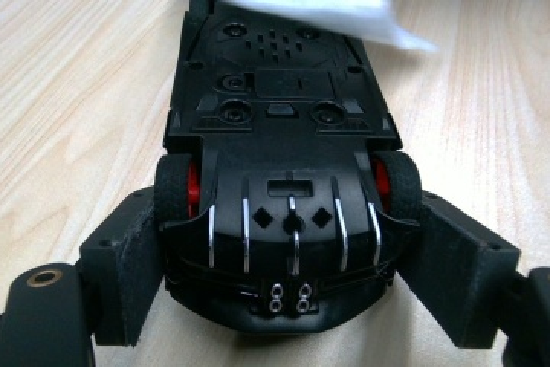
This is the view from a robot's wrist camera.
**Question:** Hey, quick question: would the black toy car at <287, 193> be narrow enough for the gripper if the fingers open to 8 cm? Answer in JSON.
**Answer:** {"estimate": true}

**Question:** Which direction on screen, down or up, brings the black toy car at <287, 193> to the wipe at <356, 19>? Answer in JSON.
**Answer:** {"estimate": "up"}

